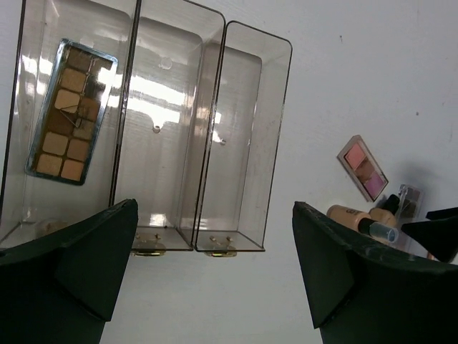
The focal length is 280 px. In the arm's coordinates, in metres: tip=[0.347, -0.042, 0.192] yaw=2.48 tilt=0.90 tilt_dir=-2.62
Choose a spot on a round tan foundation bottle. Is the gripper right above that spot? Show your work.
Round tan foundation bottle: pixel (348, 218)
Going straight down, the gripper lands at: (150, 179)
Gap right in the image ≈ 0.259 m
Gap up in the image ≈ -0.059 m
Image right, in the arm's axes = (cos(yaw), sin(yaw)) = (cos(2.48), sin(2.48)) = (-0.789, 0.614)
Image up, in the arm's axes = (-sin(yaw), cos(yaw)) = (-0.614, -0.789)
Move = gap right × image right + gap up × image up = 0.259 × (-0.789, 0.614) + (-0.059) × (-0.614, -0.789) = (-0.168, 0.206) m
New position = tip + move = (0.347, -0.042) + (-0.168, 0.206) = (0.179, 0.164) m
Length of the move = √((-0.168)² + 0.206²) = 0.266 m
Lined up (within 0.02 m)? 0.266 ≥ 0.02, so no
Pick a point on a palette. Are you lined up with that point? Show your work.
Palette: pixel (355, 157)
Going straight down, the gripper lands at: (150, 179)
Gap right in the image ≈ 0.303 m
Gap up in the image ≈ 0.023 m
Image right, in the arm's axes = (cos(yaw), sin(yaw)) = (cos(2.48), sin(2.48)) = (-0.789, 0.614)
Image up, in the arm's axes = (-sin(yaw), cos(yaw)) = (-0.614, -0.789)
Move = gap right × image right + gap up × image up = 0.303 × (-0.789, 0.614) + 0.023 × (-0.614, -0.789) = (-0.253, 0.168) m
New position = tip + move = (0.347, -0.042) + (-0.253, 0.168) = (0.094, 0.126) m
Length of the move = √((-0.253)² + 0.168²) = 0.304 m
Lined up (within 0.02 m)? 0.304 ≥ 0.02, so no
